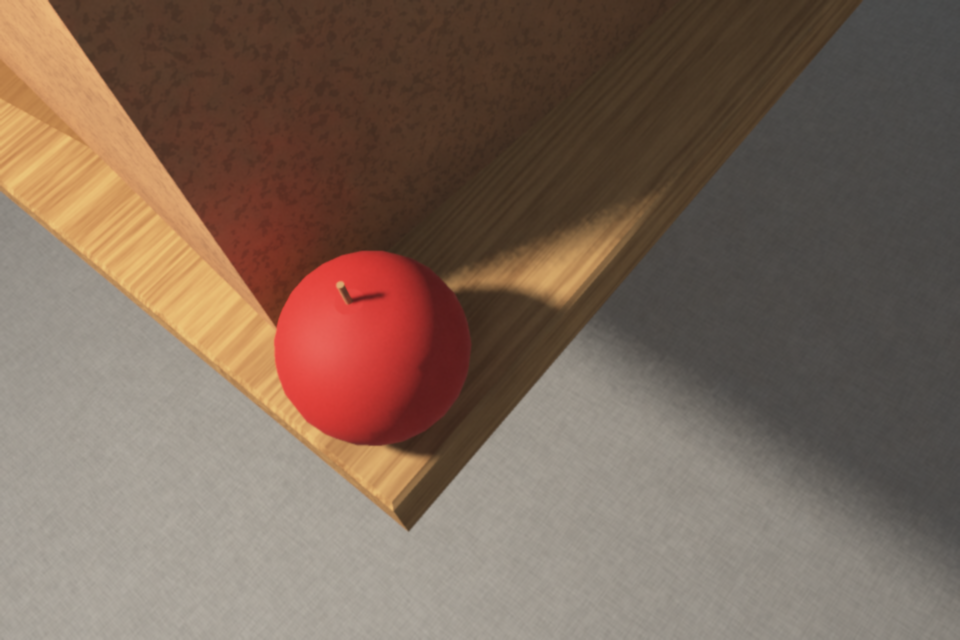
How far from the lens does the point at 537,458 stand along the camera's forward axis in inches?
40.18

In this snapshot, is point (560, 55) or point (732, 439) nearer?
point (560, 55)

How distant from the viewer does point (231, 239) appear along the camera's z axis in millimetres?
310

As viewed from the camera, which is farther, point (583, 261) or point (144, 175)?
point (583, 261)

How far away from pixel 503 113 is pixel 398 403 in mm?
148

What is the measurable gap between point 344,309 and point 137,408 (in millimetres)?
936

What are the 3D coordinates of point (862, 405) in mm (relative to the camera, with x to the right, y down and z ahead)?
(420, 94, 994)

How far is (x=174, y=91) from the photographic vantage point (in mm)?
259

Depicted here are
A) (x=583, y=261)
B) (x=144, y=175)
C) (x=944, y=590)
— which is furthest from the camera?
(x=944, y=590)

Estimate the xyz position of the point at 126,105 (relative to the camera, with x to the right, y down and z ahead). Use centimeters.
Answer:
(-9.8, -5.9, 25.1)

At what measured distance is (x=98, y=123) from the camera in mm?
328

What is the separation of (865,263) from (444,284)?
905mm

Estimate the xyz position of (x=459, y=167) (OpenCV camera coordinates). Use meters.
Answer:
(-0.009, -0.064, 0.379)

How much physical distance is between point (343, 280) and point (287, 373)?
0.04 m

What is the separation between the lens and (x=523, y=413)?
3.448 feet

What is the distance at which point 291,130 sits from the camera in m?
0.30

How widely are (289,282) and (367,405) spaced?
7.9 centimetres

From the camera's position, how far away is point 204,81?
26.4cm

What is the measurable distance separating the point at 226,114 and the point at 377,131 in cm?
6.7

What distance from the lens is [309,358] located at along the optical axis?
28.9 centimetres

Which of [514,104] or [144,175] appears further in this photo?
[514,104]

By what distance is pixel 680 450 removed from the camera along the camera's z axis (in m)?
1.00

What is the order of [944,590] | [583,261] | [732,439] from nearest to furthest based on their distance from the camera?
[583,261]
[944,590]
[732,439]
